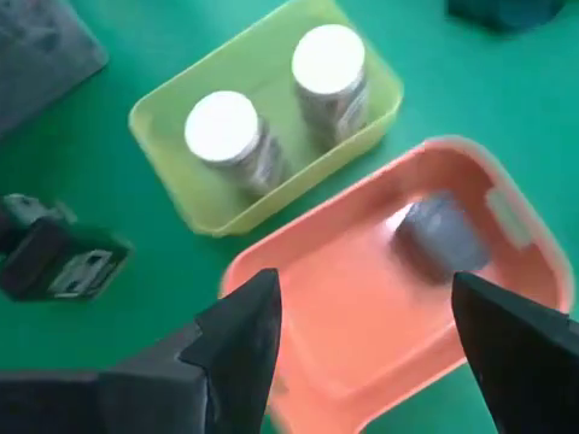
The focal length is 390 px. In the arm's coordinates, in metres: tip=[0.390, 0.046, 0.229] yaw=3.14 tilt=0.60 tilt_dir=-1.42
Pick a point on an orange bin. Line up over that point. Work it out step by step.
Orange bin: at (303, 289)
Going straight down, the gripper lands at: (371, 302)
Error right in the picture ≈ -0.058 m
Error up in the picture ≈ 0.011 m
Picture right, in the arm's axes = (cos(yaw), sin(yaw)) = (cos(3.14), sin(3.14)) = (-1.000, 0.002)
Picture up, in the arm's axes = (-sin(yaw), cos(yaw)) = (-0.002, -1.000)
Move = error right · picture right + error up · picture up = -0.058 · (-1.000, 0.002) + 0.011 · (-0.002, -1.000) = (0.058, -0.011) m
New position = tip + move = (0.390, 0.046) + (0.058, -0.011) = (0.448, 0.035) m
Distance to move = √(0.058² + (-0.011)²) = 0.059 m
Lined up already (within 0.02 m)? 0.059 ≥ 0.02, so no
